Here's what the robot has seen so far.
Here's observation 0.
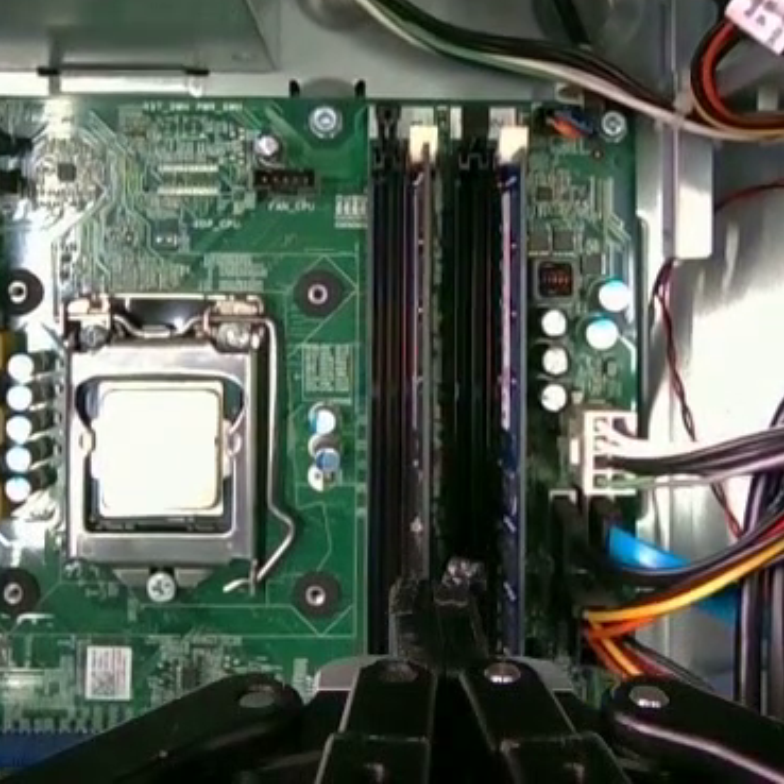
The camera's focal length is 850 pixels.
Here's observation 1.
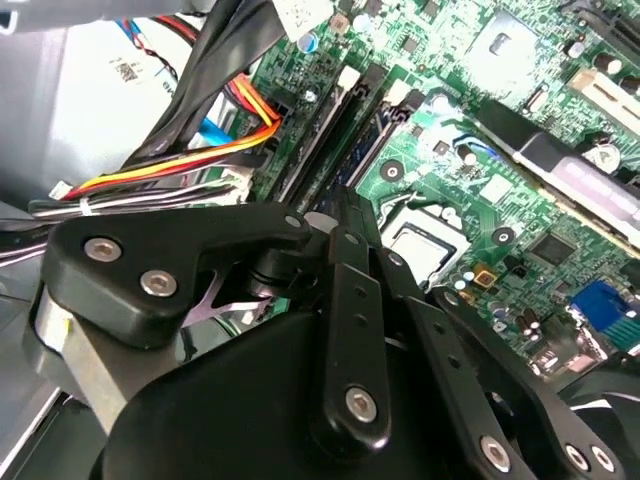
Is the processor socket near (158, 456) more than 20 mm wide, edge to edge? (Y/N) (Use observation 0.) Y.
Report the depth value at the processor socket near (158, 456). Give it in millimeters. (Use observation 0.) 205 mm.
